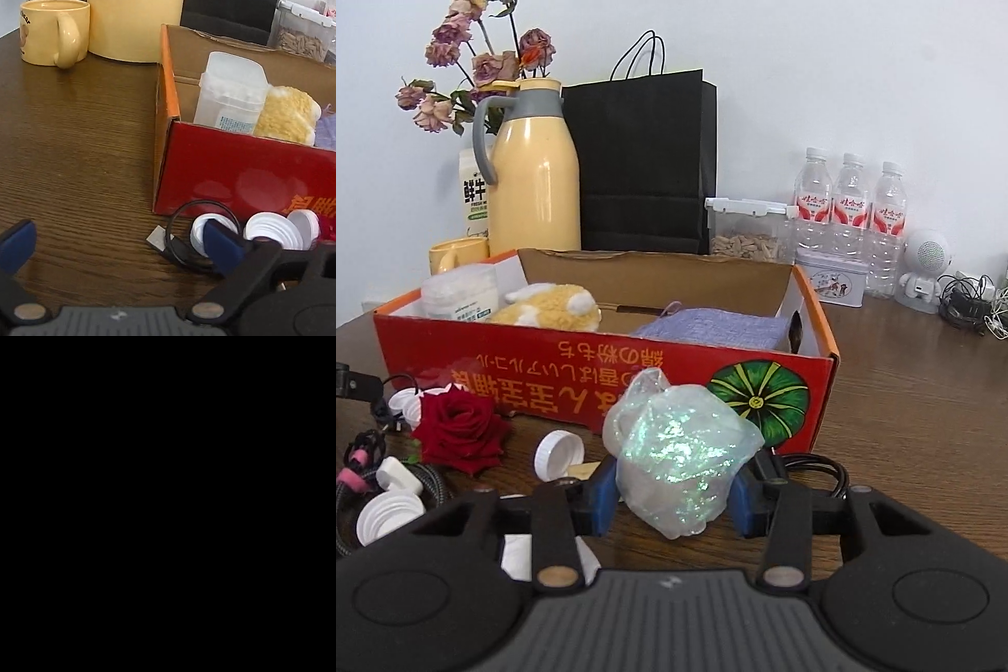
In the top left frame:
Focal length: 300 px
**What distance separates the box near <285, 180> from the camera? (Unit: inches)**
6.9 inches

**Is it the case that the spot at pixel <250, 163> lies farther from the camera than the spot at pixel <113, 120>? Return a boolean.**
false

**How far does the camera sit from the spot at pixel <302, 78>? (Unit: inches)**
14.5 inches

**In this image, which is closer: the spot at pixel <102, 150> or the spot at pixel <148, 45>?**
the spot at pixel <102, 150>

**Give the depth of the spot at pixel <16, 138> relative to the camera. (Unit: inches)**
9.0 inches

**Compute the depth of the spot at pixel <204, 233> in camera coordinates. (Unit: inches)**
5.7 inches

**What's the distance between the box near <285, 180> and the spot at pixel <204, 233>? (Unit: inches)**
2.5 inches

